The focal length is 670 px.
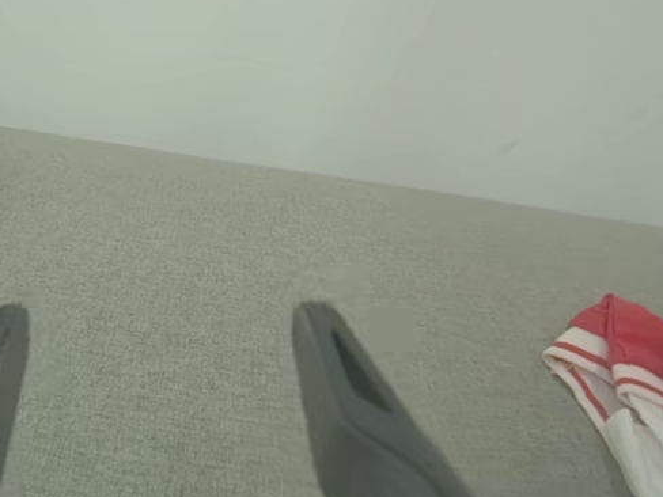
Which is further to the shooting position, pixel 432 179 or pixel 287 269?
pixel 432 179

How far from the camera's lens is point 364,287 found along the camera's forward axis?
1.174 ft

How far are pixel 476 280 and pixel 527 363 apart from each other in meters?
0.072

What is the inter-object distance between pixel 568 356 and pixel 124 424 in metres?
0.206

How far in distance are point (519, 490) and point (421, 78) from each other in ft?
1.563

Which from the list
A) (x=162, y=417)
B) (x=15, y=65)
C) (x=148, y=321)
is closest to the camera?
(x=162, y=417)

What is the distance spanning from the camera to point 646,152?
736mm

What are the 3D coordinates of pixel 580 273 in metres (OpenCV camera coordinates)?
(0.143, 0.016, 0.439)

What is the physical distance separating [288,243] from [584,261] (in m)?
0.190

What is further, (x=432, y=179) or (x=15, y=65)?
(x=432, y=179)

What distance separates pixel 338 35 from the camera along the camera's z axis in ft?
2.104

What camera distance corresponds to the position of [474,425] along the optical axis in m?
0.287

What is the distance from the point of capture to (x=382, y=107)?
2.223 feet

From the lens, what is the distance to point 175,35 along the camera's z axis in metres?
0.616

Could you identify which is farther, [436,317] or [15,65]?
[15,65]

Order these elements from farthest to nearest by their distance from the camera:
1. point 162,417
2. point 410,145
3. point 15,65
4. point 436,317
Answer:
1. point 410,145
2. point 15,65
3. point 436,317
4. point 162,417

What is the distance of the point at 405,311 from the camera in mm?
346

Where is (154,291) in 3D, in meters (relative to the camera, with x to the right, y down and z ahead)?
(-0.084, 0.020, 0.310)

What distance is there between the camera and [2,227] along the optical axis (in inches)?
12.94

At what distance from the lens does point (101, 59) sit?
612 millimetres

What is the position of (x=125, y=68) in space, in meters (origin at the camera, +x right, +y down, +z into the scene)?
(-0.195, -0.175, 0.621)

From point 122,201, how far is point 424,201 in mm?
215

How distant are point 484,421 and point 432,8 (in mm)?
453
